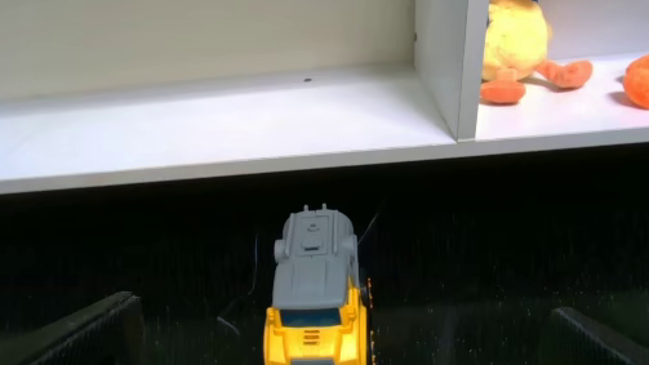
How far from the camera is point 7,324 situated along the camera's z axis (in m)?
0.305

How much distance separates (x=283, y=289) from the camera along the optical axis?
8.60 inches

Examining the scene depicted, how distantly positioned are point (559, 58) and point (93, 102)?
19.28 inches

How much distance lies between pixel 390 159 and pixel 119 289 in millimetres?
235

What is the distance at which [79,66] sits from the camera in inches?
18.61

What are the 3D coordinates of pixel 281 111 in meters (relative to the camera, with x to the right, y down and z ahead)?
(-0.038, -0.063, 0.373)

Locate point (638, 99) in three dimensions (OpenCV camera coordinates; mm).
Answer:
(231, -61, 308)

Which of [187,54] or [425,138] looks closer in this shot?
[425,138]

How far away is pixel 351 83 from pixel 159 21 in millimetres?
216

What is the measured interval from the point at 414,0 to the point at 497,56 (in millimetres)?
138

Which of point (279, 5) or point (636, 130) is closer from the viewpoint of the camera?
point (636, 130)

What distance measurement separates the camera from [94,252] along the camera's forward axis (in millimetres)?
371

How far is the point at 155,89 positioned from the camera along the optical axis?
18.27 inches

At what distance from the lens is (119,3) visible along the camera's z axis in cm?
43.8

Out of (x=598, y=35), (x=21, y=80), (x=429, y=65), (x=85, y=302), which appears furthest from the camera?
(x=21, y=80)

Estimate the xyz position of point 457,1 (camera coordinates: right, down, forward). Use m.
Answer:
(0.086, -0.117, 0.275)

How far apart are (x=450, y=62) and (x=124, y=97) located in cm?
34.2

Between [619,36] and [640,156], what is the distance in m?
0.121

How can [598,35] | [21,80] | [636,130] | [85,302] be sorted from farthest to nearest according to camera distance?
[21,80] > [598,35] > [85,302] > [636,130]

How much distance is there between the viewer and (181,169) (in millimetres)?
305

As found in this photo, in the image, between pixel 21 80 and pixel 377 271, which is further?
pixel 21 80

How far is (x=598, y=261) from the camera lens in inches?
12.00

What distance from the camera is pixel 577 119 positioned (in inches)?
12.03
